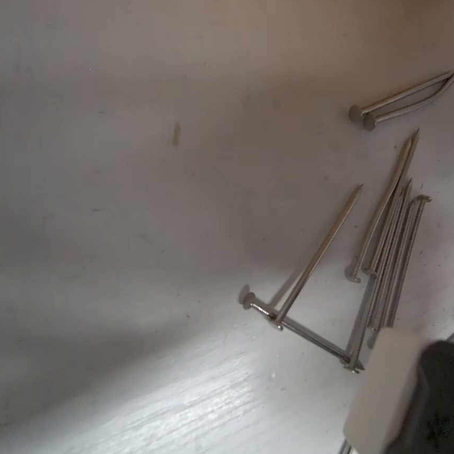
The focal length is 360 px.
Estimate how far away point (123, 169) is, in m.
0.117
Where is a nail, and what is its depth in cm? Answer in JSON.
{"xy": [405, 153], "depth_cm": 17.6}
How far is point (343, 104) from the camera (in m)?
0.157
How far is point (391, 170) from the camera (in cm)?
17.4
